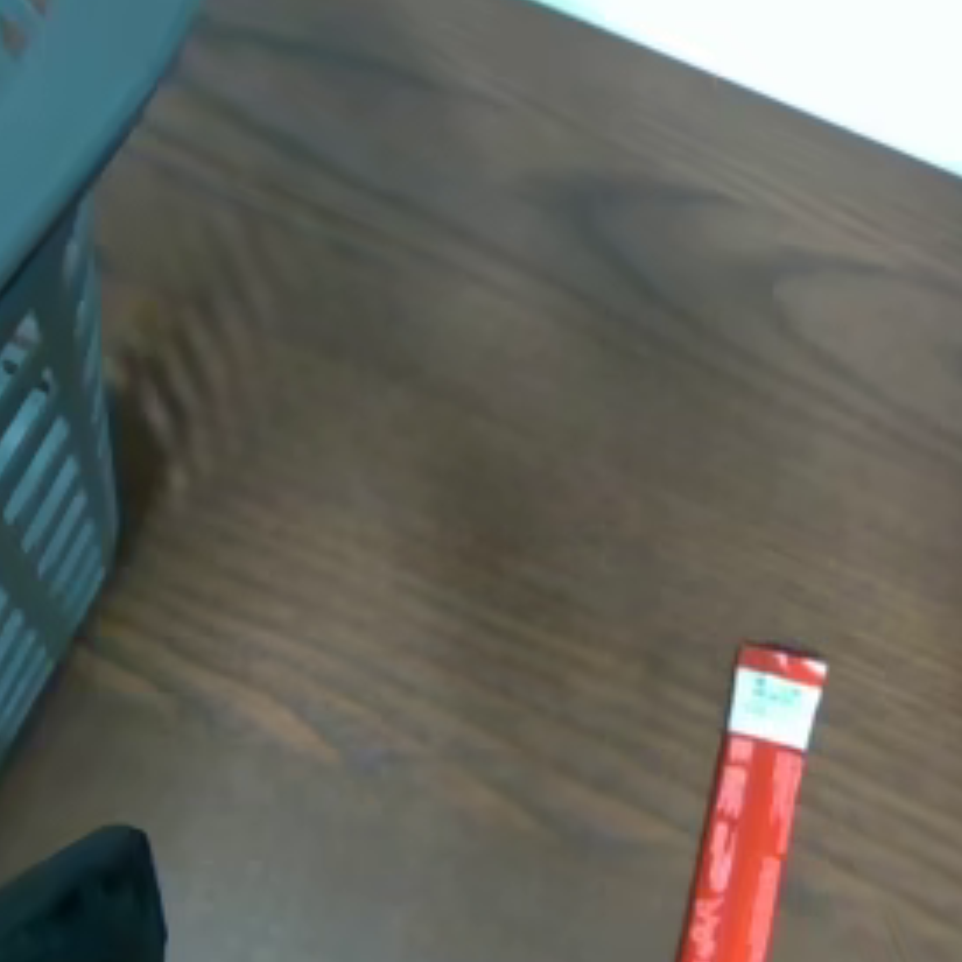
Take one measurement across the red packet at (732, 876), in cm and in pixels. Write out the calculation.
Physical size ~ 3.0 cm
Opposite edges: (696, 869), (779, 885)
Size in the image = sqrt((779 - 696)**2 + (885 - 869)**2) = 85 px
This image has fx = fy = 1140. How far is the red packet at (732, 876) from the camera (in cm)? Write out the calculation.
Distance = focal length * physical size / size in the image = 1140 * 3.0 / 85 = 40.2 cm
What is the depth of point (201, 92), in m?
0.471
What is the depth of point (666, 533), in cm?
44.8
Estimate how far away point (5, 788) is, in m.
0.362
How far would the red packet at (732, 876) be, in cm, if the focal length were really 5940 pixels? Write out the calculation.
Distance = focal length * physical size / size in the image = 5940 * 3.0 / 85 = 209.6 cm
